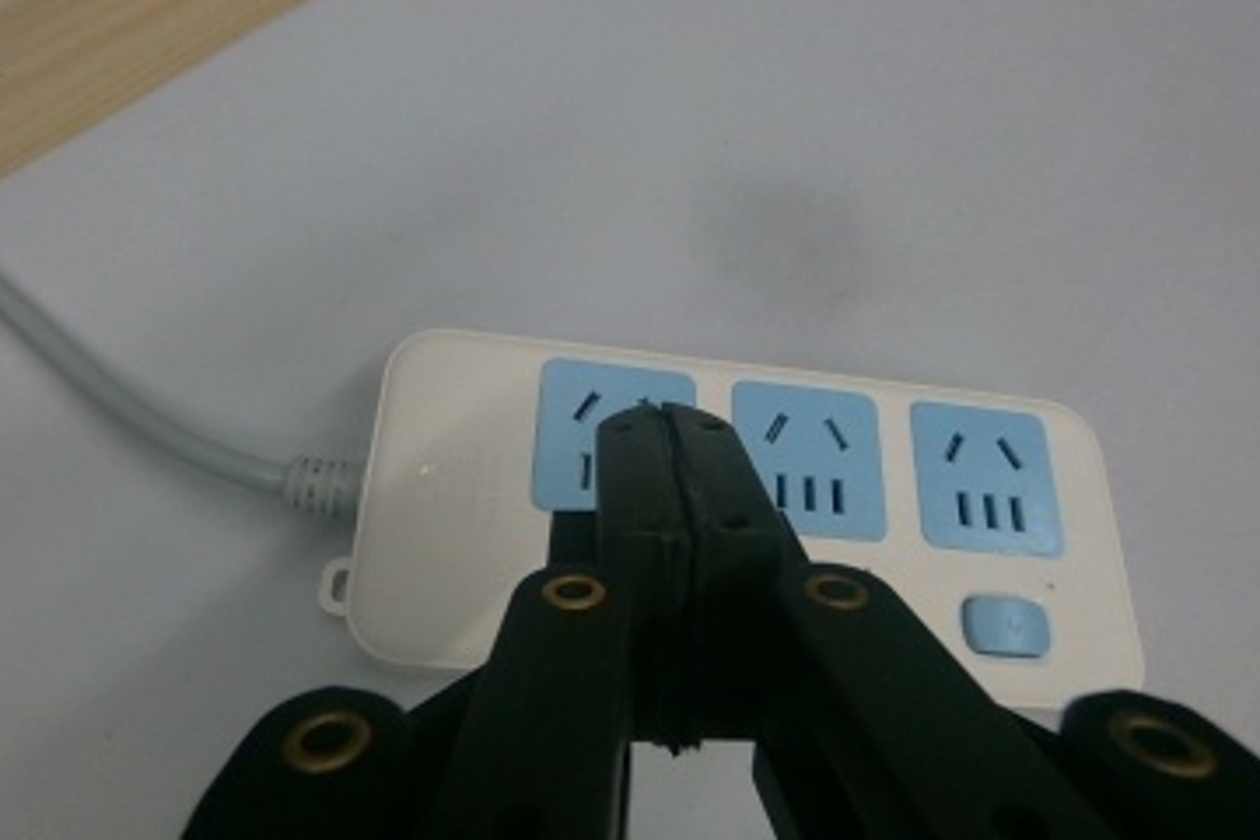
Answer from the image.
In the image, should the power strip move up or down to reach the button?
down

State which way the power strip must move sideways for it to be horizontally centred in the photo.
left

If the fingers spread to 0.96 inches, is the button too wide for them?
nope

